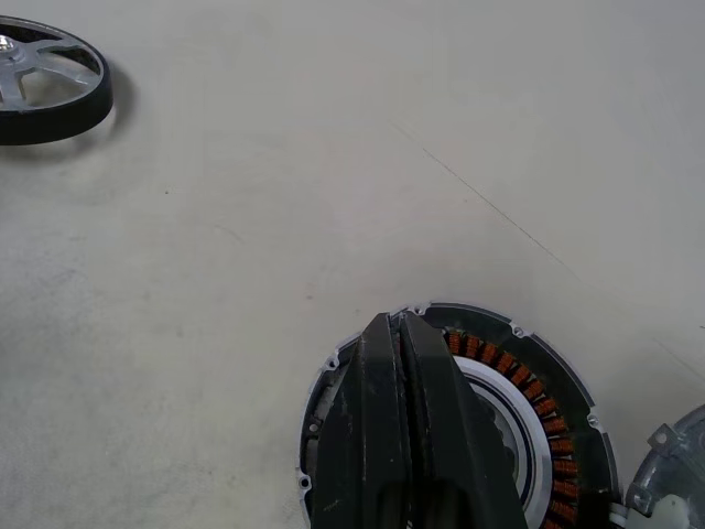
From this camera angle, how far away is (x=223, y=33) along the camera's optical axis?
232 mm

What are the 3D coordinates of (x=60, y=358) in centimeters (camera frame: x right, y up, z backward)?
(-9.4, -3.1, -14.1)

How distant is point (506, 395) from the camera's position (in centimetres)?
12.5

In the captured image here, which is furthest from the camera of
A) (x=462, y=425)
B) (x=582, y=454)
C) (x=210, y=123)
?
(x=210, y=123)

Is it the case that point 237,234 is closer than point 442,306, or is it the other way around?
point 442,306

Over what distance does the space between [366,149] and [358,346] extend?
137 millimetres

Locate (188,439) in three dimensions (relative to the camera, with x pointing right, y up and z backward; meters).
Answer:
(-0.048, -0.054, -0.132)

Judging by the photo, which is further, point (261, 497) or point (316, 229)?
point (316, 229)

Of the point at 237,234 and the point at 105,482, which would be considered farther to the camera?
the point at 237,234

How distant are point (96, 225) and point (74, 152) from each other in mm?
40

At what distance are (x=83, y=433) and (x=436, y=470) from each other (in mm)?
118

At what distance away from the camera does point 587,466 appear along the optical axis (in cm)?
11.5

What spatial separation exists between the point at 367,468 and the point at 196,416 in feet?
0.303

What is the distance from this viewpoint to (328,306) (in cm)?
16.0

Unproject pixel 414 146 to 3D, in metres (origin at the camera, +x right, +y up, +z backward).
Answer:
(0.032, 0.055, -0.204)

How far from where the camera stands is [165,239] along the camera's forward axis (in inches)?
6.60

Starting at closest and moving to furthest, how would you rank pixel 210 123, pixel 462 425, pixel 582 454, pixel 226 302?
pixel 462 425 < pixel 582 454 < pixel 226 302 < pixel 210 123

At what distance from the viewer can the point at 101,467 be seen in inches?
4.95

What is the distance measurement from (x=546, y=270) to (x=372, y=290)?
7.2cm

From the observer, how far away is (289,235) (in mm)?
174

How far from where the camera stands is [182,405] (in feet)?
0.449

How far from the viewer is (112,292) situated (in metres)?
0.155

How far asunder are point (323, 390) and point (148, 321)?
76mm
